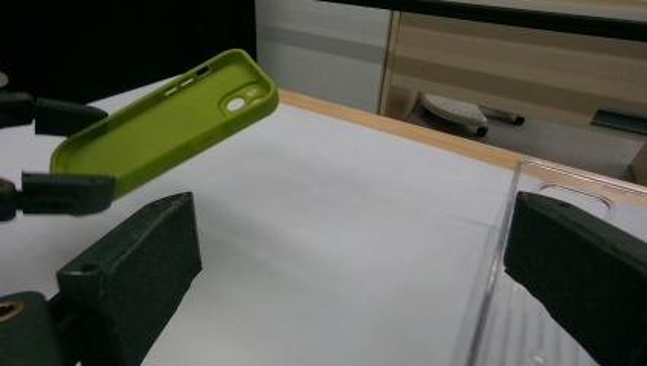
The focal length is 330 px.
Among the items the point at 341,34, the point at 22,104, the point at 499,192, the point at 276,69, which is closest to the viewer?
the point at 22,104

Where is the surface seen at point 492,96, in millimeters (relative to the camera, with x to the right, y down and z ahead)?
(683, -345, 1328)

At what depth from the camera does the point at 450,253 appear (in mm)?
285

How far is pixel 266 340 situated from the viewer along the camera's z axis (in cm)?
21.4

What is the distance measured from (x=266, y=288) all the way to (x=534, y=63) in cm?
134.8

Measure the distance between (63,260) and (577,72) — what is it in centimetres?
147.1

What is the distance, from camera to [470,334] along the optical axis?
0.731ft

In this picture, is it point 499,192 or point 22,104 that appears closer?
point 22,104

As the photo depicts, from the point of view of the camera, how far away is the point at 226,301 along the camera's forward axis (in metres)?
0.24

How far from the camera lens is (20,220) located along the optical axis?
0.29m

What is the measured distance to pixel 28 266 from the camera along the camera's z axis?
25.3cm

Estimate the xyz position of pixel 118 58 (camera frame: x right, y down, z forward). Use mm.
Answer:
(-758, -460, 1221)

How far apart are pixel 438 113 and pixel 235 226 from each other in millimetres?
1814

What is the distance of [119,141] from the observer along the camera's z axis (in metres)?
0.23

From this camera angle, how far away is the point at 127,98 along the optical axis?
1.755 feet

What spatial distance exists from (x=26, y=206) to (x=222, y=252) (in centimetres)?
13.4

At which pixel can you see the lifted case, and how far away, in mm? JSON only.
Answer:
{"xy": [160, 121], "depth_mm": 236}

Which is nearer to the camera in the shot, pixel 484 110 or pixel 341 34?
pixel 341 34
